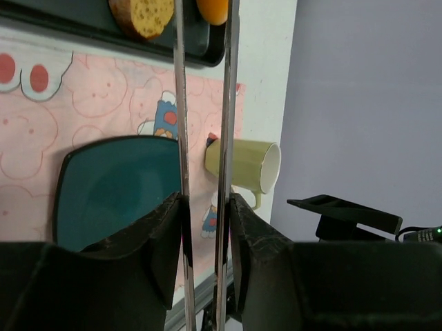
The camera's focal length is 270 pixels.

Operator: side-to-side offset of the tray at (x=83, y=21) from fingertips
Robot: Left by 12.0 centimetres.
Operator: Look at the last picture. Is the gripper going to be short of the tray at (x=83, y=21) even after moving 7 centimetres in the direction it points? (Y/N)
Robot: Y.
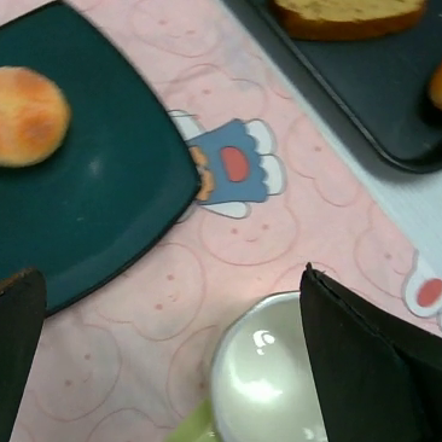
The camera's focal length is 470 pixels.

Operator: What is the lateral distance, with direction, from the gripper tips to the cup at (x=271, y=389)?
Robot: Right by 4.3 centimetres.
